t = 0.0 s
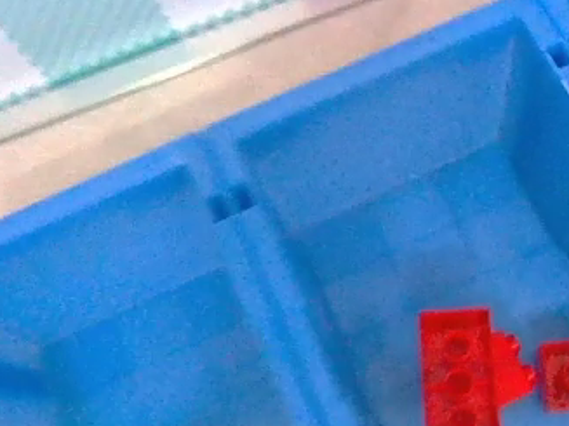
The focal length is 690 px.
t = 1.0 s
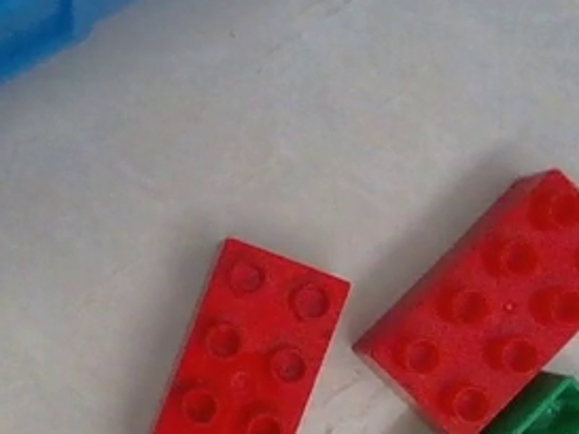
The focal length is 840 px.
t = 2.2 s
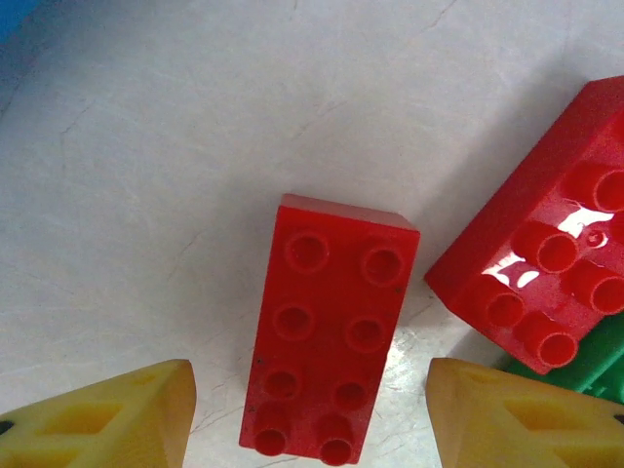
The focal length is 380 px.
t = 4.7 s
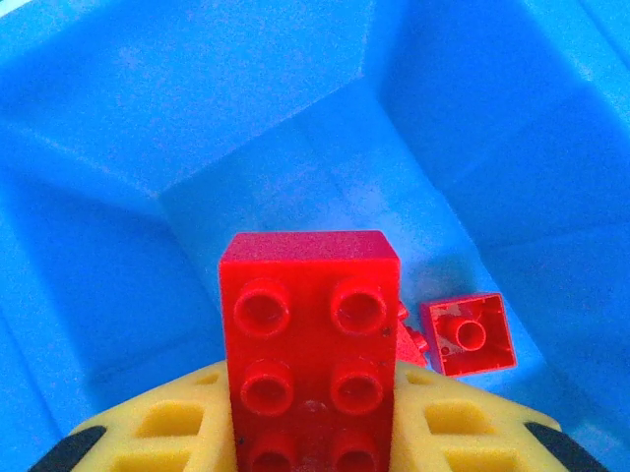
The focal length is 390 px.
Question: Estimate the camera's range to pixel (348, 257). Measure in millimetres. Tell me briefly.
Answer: Depth: 64 mm.

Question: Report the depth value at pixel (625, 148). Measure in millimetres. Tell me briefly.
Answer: 88 mm from the camera.

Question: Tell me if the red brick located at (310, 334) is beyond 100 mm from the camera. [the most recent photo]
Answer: no

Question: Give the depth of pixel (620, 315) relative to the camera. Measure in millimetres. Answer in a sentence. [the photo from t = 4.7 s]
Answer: Its depth is about 121 mm.

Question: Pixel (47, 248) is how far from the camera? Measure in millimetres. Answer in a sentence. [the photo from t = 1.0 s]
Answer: The camera is 209 mm from pixel (47, 248).

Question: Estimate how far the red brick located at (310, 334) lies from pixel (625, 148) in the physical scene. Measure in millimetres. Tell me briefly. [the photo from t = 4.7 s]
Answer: Best guess: 85 mm.

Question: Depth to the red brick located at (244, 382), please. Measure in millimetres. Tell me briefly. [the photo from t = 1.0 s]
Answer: Around 196 mm.

